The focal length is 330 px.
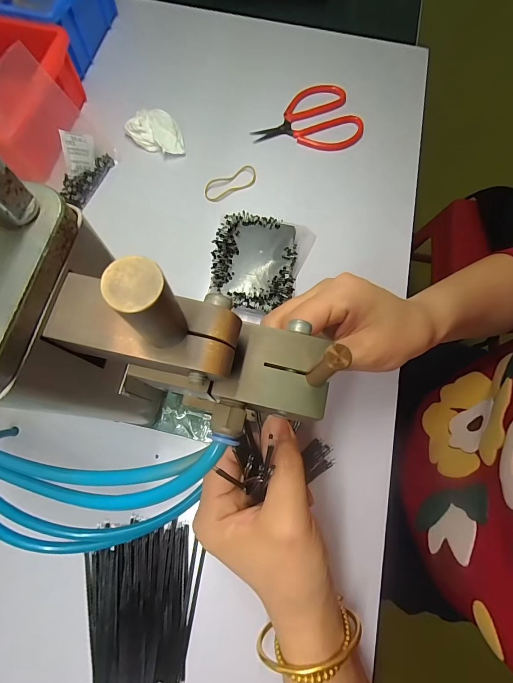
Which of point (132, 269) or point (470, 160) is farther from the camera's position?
point (470, 160)

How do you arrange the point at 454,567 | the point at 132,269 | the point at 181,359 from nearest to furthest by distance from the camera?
the point at 132,269, the point at 181,359, the point at 454,567

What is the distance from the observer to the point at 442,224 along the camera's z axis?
0.838 m

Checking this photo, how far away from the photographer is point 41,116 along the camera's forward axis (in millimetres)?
284

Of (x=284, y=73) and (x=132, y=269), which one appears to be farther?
(x=284, y=73)

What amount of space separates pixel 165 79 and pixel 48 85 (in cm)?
35.2

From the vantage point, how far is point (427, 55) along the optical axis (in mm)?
396

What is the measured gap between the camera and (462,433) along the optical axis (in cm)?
34.3

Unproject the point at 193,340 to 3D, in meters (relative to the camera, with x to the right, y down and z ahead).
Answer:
(-0.019, 0.000, 0.100)

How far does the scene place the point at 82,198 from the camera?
312 mm

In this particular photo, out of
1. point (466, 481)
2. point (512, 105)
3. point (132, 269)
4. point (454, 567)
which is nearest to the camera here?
point (132, 269)

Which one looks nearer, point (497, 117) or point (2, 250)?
point (2, 250)

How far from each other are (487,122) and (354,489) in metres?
0.577

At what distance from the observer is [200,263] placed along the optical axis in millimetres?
394

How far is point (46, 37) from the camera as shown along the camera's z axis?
30.4 centimetres

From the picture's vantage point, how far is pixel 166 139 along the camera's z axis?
0.328 meters

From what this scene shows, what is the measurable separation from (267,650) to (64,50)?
1.662 feet

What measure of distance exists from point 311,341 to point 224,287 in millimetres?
170

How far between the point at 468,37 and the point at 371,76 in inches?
4.39

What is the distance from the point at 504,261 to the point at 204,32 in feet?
1.545

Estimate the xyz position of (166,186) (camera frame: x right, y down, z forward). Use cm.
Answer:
(-9.6, -16.4, 34.9)

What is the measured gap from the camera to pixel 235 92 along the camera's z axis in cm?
55.1

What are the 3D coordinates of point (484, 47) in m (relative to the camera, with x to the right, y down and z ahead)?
(0.266, -0.344, 0.384)
